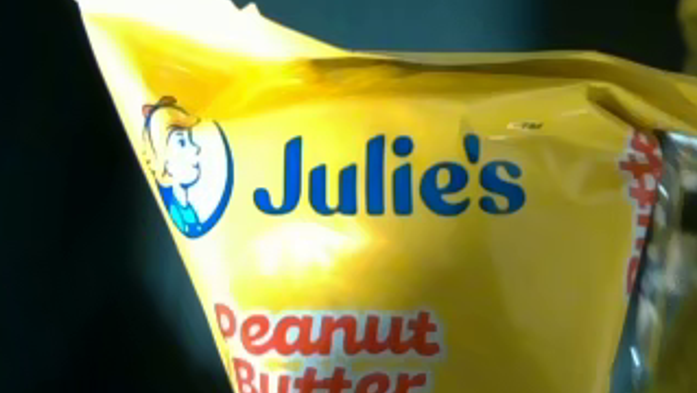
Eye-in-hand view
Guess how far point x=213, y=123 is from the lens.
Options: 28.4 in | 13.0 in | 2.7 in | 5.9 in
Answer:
2.7 in
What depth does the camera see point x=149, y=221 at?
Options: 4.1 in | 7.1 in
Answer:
7.1 in
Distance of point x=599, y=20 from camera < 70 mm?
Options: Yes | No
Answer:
No
